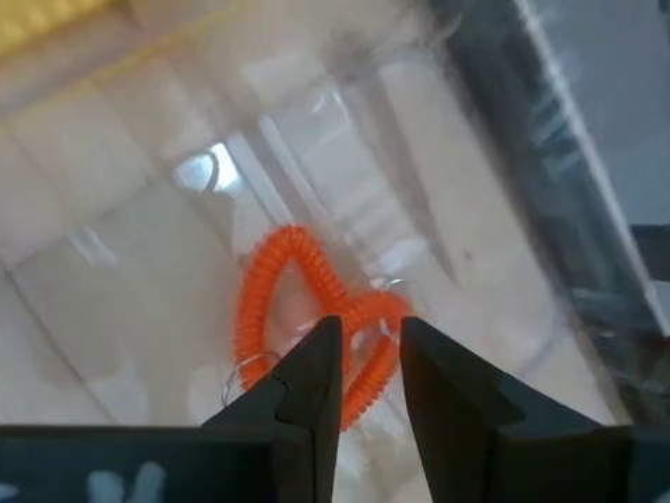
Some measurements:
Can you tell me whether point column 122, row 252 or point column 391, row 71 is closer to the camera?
point column 122, row 252
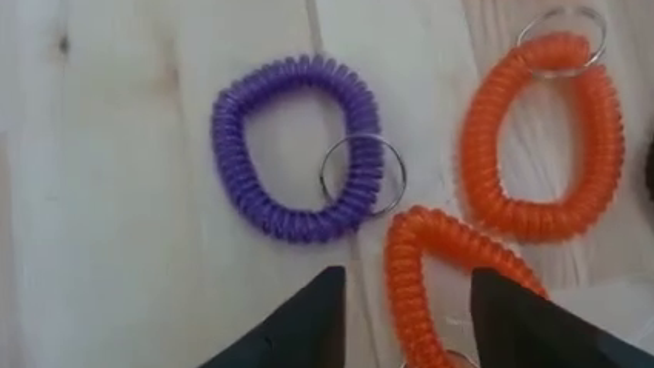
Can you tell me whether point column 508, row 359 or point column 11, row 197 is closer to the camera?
point column 508, row 359
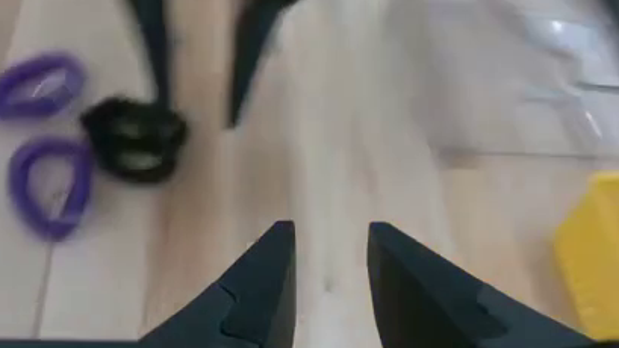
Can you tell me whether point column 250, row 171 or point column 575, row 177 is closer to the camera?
point column 250, row 171
